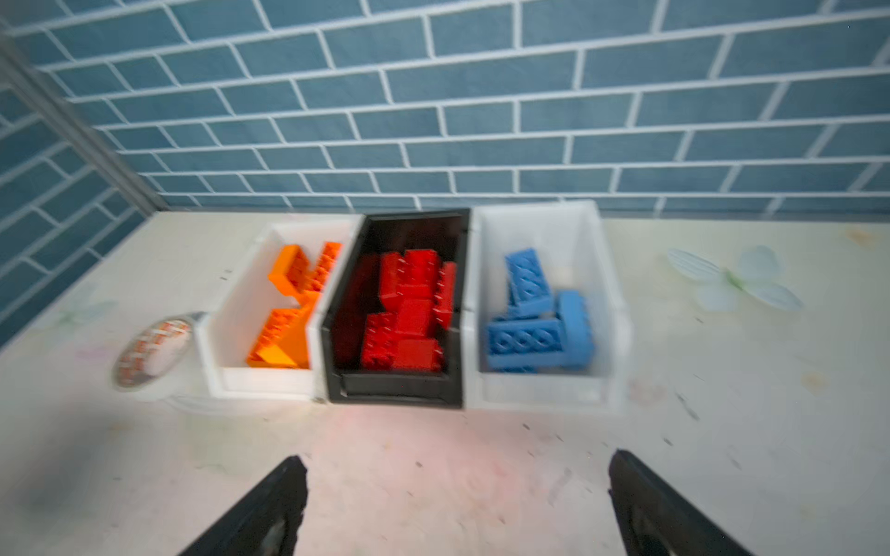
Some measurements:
- Let me know the length of the white bin at pixel (561, 228). Answer in inches.
- Approximately 7.3 inches
- To grasp the blue lego at pixel (530, 298), what opening width is needed? Answer in inches.
- Approximately 1.4 inches
- please estimate depth for the blue brick at pixel (737, 103)
Answer in inches.
- Approximately 12.3 inches
